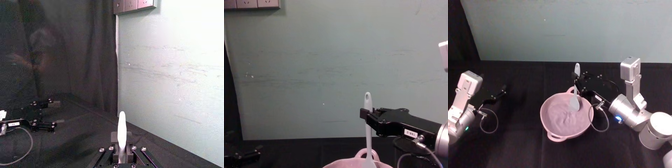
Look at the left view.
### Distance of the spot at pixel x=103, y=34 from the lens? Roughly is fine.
0.85 meters

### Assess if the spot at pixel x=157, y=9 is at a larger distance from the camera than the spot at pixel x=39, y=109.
Yes

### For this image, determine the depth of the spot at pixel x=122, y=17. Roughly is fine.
0.83 meters

